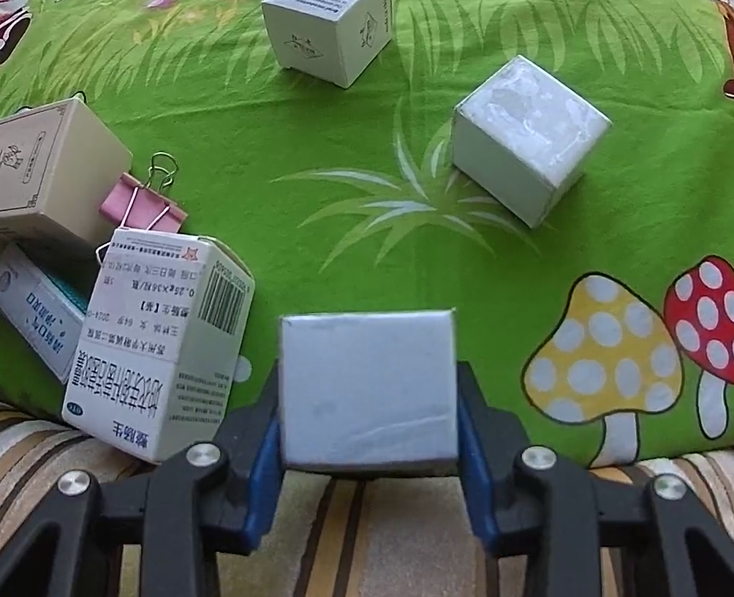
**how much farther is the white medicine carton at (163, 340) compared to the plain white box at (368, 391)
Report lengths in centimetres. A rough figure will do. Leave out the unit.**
2

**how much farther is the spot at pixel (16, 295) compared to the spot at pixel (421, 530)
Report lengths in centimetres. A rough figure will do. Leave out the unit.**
3

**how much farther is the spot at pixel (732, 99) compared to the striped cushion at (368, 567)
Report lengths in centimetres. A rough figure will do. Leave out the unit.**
7

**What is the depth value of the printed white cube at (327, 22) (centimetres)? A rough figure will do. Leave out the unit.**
15

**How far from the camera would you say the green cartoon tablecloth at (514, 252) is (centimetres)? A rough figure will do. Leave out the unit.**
16

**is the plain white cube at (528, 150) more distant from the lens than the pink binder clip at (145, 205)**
nope

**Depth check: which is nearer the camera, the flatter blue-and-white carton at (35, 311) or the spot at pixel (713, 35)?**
flatter blue-and-white carton at (35, 311)

